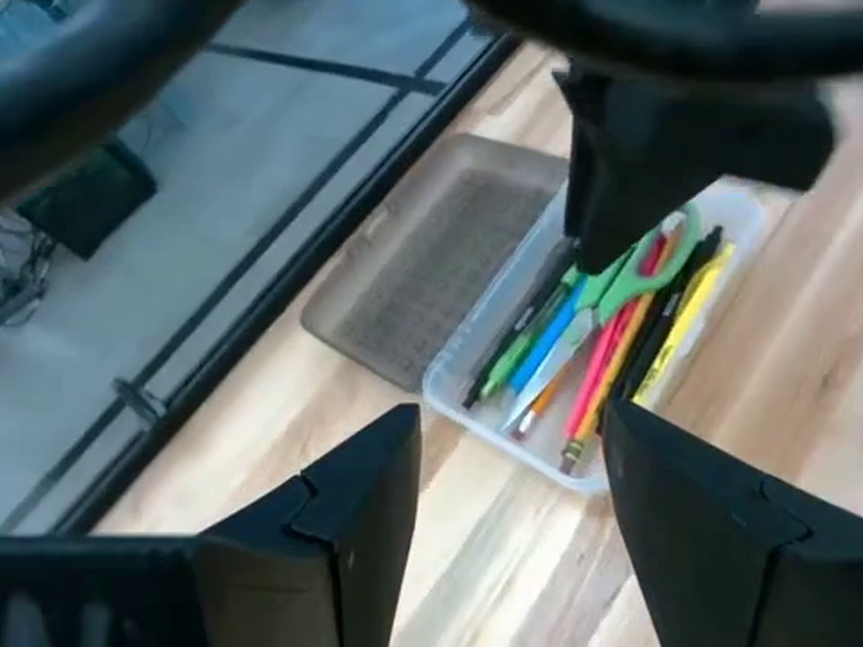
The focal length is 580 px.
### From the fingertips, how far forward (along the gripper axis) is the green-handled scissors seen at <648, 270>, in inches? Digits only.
10.7

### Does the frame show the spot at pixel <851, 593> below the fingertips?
yes

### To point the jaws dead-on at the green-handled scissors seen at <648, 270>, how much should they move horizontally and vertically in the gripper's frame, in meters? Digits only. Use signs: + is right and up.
0.109, -0.038

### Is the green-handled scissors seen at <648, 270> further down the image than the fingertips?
no

